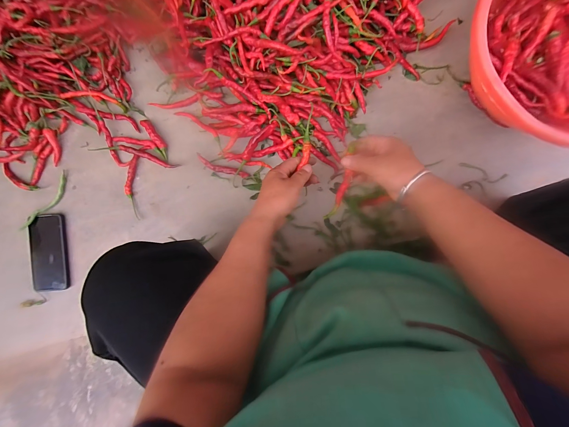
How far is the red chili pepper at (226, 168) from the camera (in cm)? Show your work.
Endpoints: (198, 156), (249, 176)
Real size ≈ 11.0 cm
Apparent size = √((249 - 198)² + (176 - 156)²) = 55 px
Focal length ≈ 260 px
Depth = focal length × real size / apparent size = 260 × 11.0 / 55 = 52.0 cm
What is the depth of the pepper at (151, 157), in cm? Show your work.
Endpoints: (119, 145), (175, 166)
Real size ≈ 12.5 cm
Apparent size = √((175 - 119)² + (166 - 145)²) = 60 px
Depth = focal length × real size / apparent size = 260 × 12.5 / 60 = 54.2 cm
